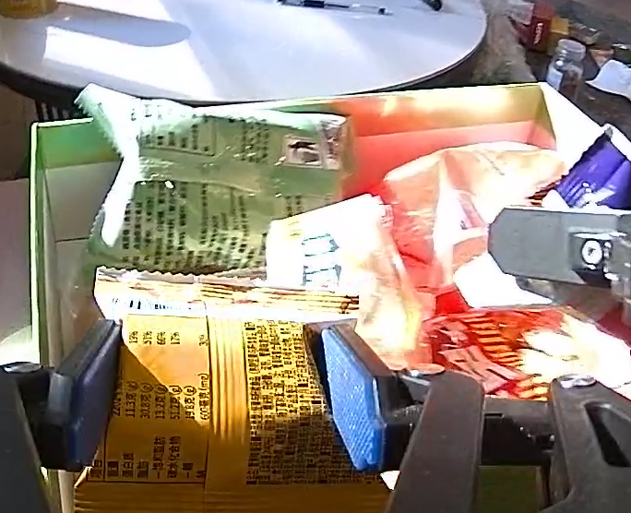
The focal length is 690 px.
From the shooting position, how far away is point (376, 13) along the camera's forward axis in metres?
0.87

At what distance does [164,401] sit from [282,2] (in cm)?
82.1

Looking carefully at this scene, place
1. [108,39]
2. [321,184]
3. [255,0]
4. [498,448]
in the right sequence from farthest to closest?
[255,0] > [108,39] > [321,184] > [498,448]

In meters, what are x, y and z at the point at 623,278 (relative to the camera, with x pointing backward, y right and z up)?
(-0.122, 0.058, -0.005)

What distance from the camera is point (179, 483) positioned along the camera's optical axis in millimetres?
130

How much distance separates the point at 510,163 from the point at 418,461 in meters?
0.23

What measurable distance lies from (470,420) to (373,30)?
0.80 metres

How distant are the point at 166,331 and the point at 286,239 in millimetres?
111

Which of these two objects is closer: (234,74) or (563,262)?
(563,262)

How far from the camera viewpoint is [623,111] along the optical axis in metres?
0.91

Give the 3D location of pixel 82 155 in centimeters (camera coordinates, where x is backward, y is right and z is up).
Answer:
(-29.5, -10.4, 4.5)

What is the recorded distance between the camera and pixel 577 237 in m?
0.14

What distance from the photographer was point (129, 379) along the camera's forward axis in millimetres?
132

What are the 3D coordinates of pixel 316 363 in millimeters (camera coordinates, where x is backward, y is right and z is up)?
(-139, 1, -22)

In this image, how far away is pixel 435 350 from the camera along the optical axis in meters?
0.23

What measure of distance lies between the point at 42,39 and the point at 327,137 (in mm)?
579

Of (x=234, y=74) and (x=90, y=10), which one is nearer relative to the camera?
(x=234, y=74)

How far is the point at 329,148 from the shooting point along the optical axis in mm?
303

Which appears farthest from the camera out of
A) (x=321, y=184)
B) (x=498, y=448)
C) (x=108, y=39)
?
(x=108, y=39)

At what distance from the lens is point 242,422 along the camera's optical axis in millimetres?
134

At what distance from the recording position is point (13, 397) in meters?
0.09

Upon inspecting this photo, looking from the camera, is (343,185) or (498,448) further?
(343,185)

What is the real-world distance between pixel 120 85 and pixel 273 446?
60.7 cm
